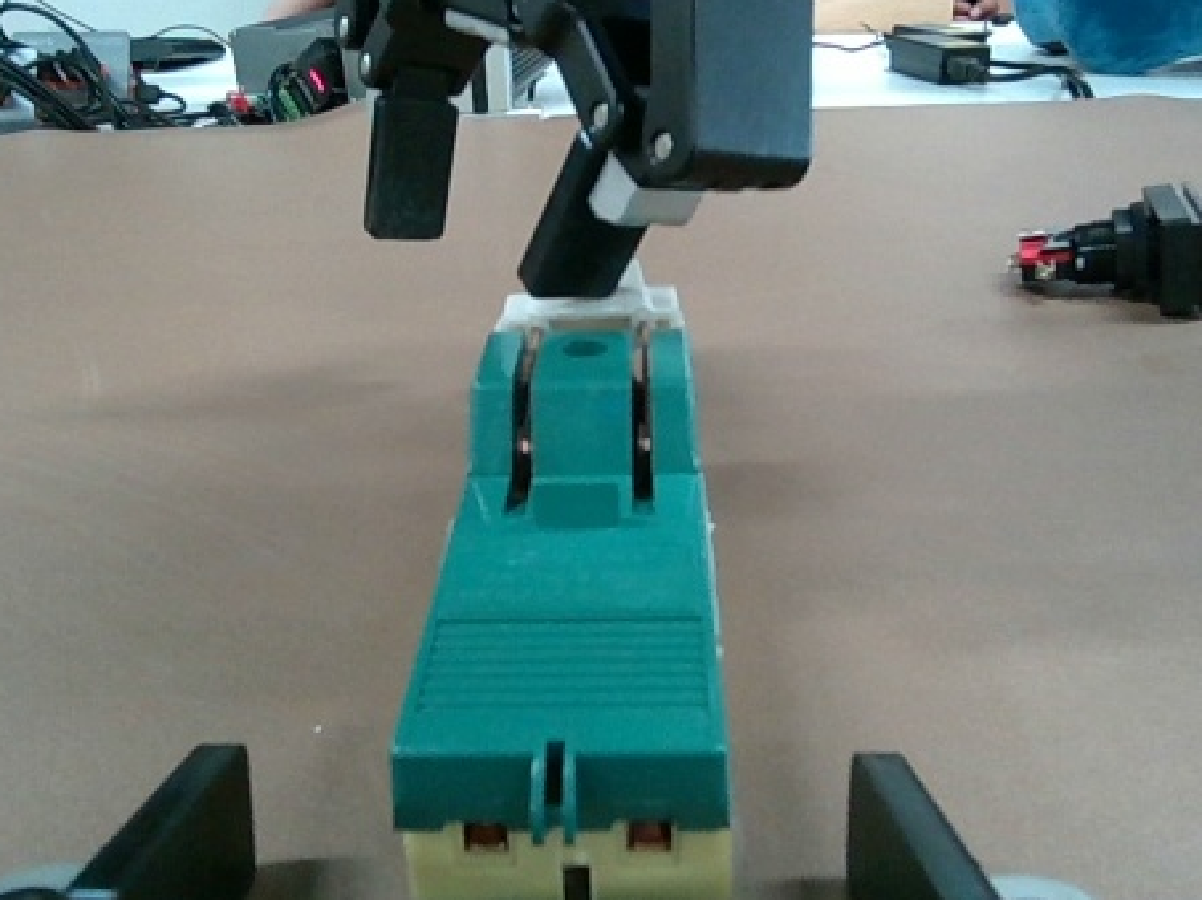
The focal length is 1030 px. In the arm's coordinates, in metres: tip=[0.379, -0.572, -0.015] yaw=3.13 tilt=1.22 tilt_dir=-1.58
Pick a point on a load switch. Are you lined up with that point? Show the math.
Load switch: pixel (569, 675)
Going straight down, the gripper lands at: (551, 809)
Gap right in the image ≈ 0.005 m
Gap up in the image ≈ -0.013 m, after correcting for the viewing angle (in raw pixels, the point is above the landing spot)
Image right, in the arm's axes = (cos(yaw), sin(yaw)) = (cos(3.13), sin(3.13)) = (-1.000, 0.012)
Image up, in the arm's axes = (-sin(yaw), cos(yaw)) = (-0.012, -1.000)
Move = gap right * image right + gap up * image up = 0.005 * (-1.000, 0.012) + (-0.013) * (-0.012, -1.000) = (-0.005, 0.013) m
Target = tip + move = (0.379, -0.572) + (-0.005, 0.013) = (0.374, -0.559) m
Length of the move = sqrt((-0.005)^2 + 0.013^2) = 0.014 m
Lined up (within 0.02 m)? 0.014 < 0.02, so yes
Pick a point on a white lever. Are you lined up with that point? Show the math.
White lever: pixel (601, 309)
Going straight down, the gripper lands at: (551, 809)
Gap right in the image ≈ 0.009 m
Gap up in the image ≈ 0.089 m
Image right, in the arm's axes = (cos(yaw), sin(yaw)) = (cos(3.13), sin(3.13)) = (-1.000, 0.012)
Image up, in the arm's axes = (-sin(yaw), cos(yaw)) = (-0.012, -1.000)
Move = gap right * image right + gap up * image up = 0.009 * (-1.000, 0.012) + 0.089 * (-0.012, -1.000) = (-0.010, -0.089) m
Target = tip + move = (0.379, -0.572) + (-0.010, -0.089) = (0.369, -0.661) m
Length of the move = sqrt((-0.010)^2 + (-0.089)^2) = 0.090 m
Lined up (within 0.02 m)? 0.090 >= 0.02, so no
